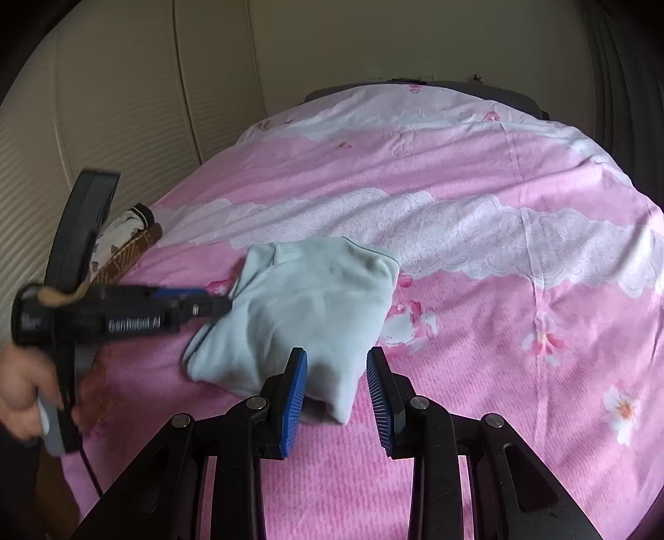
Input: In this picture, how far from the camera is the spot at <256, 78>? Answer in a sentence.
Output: Looking through the camera, the spot at <256, 78> is about 1.605m away.
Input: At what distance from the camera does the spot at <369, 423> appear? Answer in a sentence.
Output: By my estimate, the spot at <369, 423> is 0.147m from the camera.
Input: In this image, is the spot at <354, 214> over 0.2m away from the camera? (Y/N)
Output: Y.
